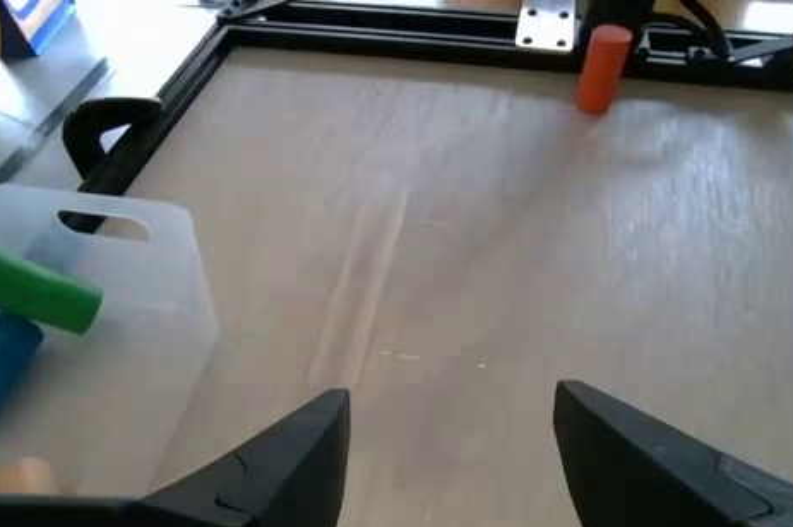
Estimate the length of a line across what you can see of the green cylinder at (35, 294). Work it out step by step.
Real size: about 2.8 cm
Opposite edges: (27, 316), (46, 269)
Size in pixels = sqrt((46 - 27)^2 + (316 - 269)^2) = 51 px
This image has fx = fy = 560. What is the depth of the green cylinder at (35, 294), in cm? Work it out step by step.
Depth = focal length * real size / size in pixels = 560 * 2.8 / 51 = 30.7 cm
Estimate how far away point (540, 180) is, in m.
0.412
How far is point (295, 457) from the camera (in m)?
0.070
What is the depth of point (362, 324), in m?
0.340
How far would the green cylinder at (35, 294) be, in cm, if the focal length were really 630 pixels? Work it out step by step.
Depth = focal length * real size / size in pixels = 630 * 2.8 / 51 = 34.6 cm
